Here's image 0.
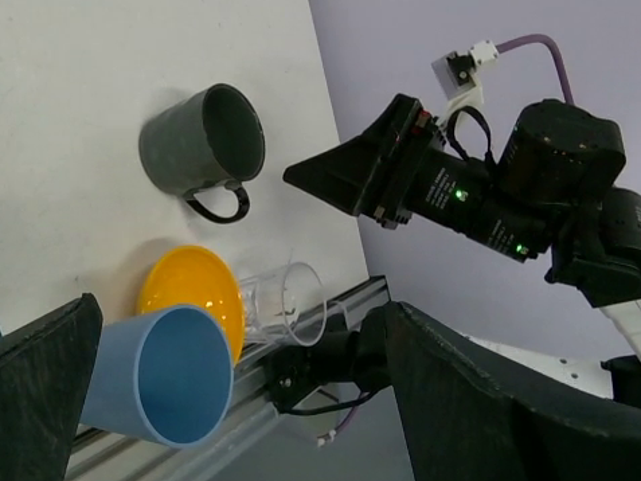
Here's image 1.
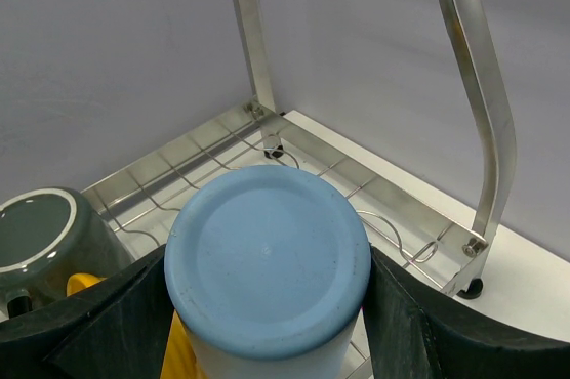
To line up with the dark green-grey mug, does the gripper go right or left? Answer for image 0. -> Left.
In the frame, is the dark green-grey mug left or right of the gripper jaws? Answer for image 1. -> Left.
